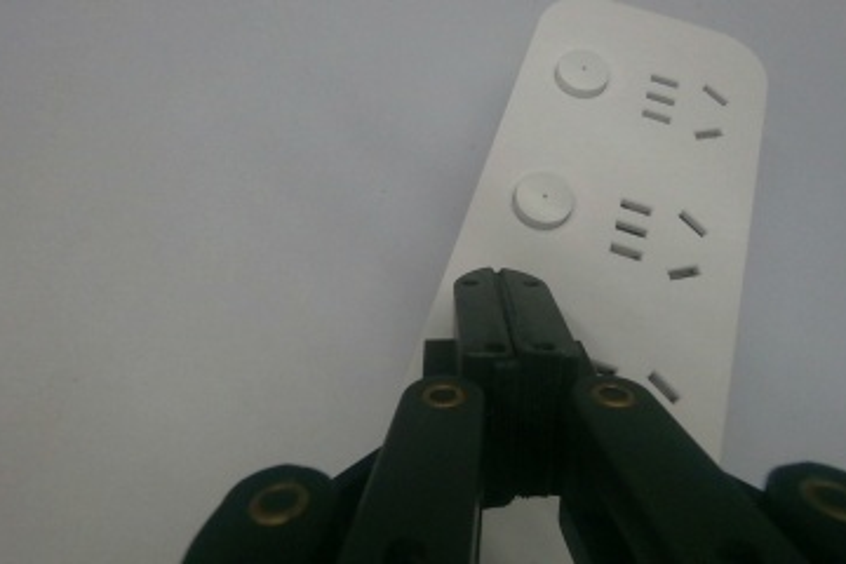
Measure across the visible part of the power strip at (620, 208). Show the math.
Actual size ~ 6.7 cm
Edge pixels: (486, 158), (745, 256)
Size in pixels = sqrt((745 - 486)**2 + (256 - 158)**2) = 277 px
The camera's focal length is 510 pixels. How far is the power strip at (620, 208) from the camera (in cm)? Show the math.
Distance from the camera = focal length * actual size / size in pixels = 510 * 6.7 / 277 = 12.3 cm
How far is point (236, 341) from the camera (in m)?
0.14
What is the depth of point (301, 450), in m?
0.13
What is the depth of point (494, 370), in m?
0.07
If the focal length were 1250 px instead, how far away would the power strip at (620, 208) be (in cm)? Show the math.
Distance from the camera = focal length * actual size / size in pixels = 1250 * 6.7 / 277 = 30.2 cm
